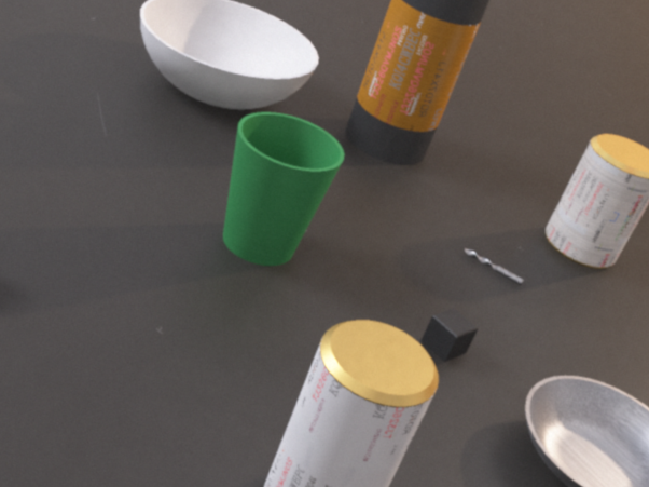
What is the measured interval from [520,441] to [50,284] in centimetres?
34.5

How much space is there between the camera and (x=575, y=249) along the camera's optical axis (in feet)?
3.012

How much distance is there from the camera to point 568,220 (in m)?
0.916

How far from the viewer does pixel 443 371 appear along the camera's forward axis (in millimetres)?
723

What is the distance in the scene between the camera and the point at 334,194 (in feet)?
2.930

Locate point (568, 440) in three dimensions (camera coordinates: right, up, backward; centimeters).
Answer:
(17.5, -14.1, -69.5)

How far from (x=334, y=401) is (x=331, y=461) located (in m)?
0.038

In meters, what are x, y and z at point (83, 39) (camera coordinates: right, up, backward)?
(-0.246, 0.208, -0.999)

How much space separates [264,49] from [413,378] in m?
0.616

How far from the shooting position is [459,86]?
3.984ft

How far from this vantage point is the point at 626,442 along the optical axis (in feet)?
2.326

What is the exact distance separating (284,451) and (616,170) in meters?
0.473

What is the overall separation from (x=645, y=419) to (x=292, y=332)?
26.8 centimetres

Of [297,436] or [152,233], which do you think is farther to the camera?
[152,233]

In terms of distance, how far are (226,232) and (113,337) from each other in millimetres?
155

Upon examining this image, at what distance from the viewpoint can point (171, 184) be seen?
2.701 feet

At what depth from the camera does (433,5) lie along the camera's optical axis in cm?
89.4

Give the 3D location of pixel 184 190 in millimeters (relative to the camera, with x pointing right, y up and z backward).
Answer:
(-118, 44, -821)

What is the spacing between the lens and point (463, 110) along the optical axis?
1.154 metres
